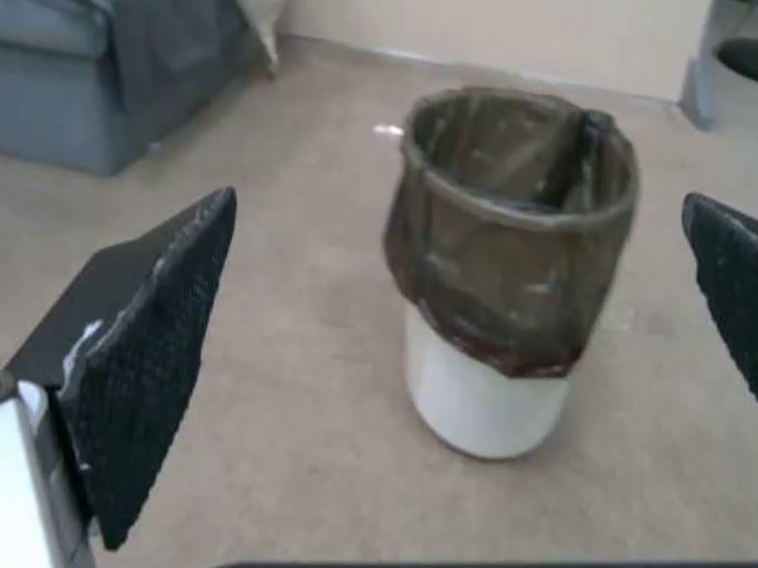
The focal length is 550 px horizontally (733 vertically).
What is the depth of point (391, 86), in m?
1.355
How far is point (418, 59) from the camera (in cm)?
152.8
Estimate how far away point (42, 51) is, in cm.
83.6
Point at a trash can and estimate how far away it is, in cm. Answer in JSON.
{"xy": [517, 305], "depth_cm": 49.1}
